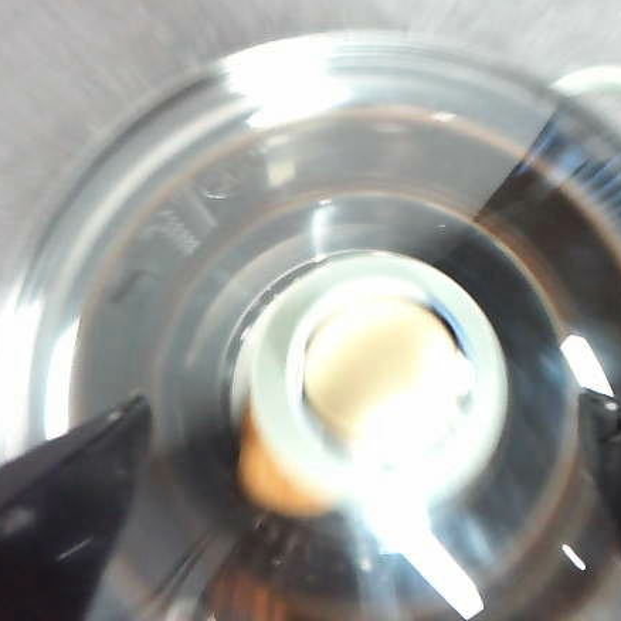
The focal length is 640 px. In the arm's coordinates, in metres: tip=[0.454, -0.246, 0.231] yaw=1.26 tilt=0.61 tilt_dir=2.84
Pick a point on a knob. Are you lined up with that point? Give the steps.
Knob: at (377, 380)
Where the gripper would land if it went straight down: (366, 417)
Offset right in the picture: about 0.003 m
Offset up in the picture: about 0.008 m
Picture right, in the arm's axes = (cos(yaw), sin(yaw)) = (cos(1.26), sin(1.26)) = (0.306, 0.952)
Picture up, in the arm's axes = (-sin(yaw), cos(yaw)) = (-0.952, 0.306)
Move = offset right * picture right + offset up * picture up = 0.003 * (0.306, 0.952) + 0.008 * (-0.952, 0.306) = (-0.007, 0.005) m
New position = tip + move = (0.454, -0.246) + (-0.007, 0.005) = (0.447, -0.241) m
Distance to move = sqrt((-0.007)^2 + 0.005^2) = 0.009 m
Lined up (within 0.02 m)? 0.009 < 0.02, so yes
